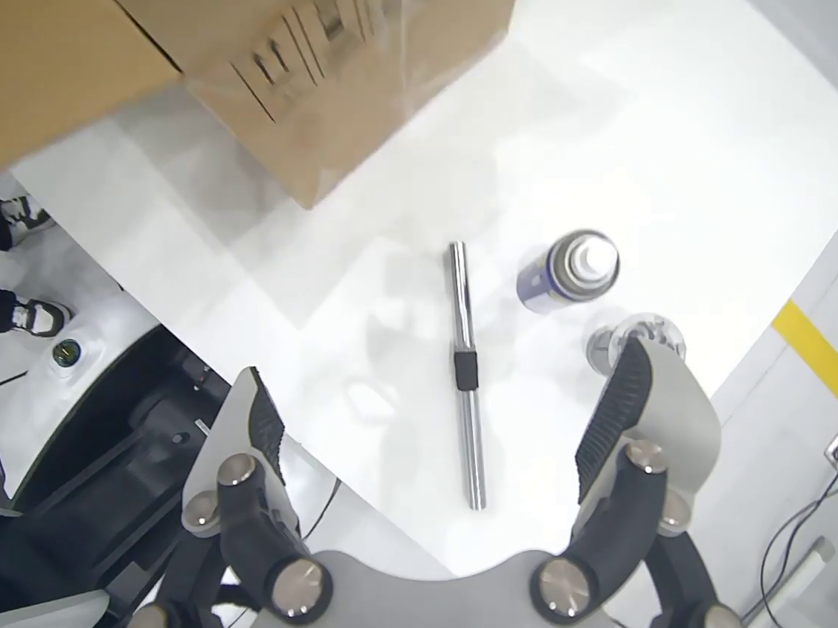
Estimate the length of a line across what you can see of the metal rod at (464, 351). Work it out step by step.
Real span ≈ 22.5 cm
Endpoints: (457, 241), (475, 509)
Apparent span = √((475 − 457)² + (509 − 241)²) = 269 px
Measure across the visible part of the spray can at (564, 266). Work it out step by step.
Real span ≈ 4.1 cm
Endpoints: (553, 244), (582, 302)
Apparent span = √((582 − 553)² + (302 − 244)²) = 65 px
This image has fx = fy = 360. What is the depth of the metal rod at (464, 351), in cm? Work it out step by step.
Distance from the camera = focal length × real span / apparent span = 360 × 22.5 / 269 = 30.1 cm
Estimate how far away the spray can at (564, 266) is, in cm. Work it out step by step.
Distance from the camera = focal length × real span / apparent span = 360 × 4.1 / 65 = 22.7 cm
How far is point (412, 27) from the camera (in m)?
0.213
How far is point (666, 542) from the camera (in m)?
0.074
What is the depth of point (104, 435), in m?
0.601
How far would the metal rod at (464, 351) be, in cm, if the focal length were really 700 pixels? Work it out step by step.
Distance from the camera = focal length × real span / apparent span = 700 × 22.5 / 269 = 58.6 cm
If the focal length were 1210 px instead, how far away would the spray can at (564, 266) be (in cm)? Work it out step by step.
Distance from the camera = focal length × real span / apparent span = 1210 × 4.1 / 65 = 76.3 cm
